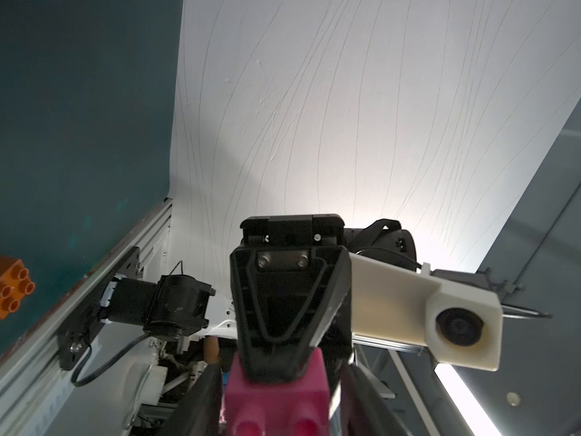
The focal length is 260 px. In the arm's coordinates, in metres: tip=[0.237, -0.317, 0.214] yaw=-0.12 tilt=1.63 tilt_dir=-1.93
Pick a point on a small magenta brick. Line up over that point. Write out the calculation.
Small magenta brick: pixel (275, 416)
Where the gripper would land: (283, 374)
Gap right in the picture ≈ -0.012 m
Gap up in the picture ≈ 0.010 m (as if seen from straight overhead; perspective puts the point's pixel below the landing spot)
Picture right, in the arm's axes = (cos(yaw), sin(yaw)) = (cos(-0.12), sin(-0.12)) = (0.993, -0.120)
Picture up, in the arm's axes = (-sin(yaw), cos(yaw)) = (0.120, 0.993)
Move = gap right × picture right + gap up × picture up = -0.012 × (0.993, -0.120) + 0.010 × (0.120, 0.993) = (-0.011, 0.011) m
Target = tip + move = (0.237, -0.317) + (-0.011, 0.011) = (0.226, -0.306) m
Distance to move = √((-0.011)² + 0.011²) = 0.016 m
Lined up before moving (within 0.02 m)? 0.016 < 0.02, so yes
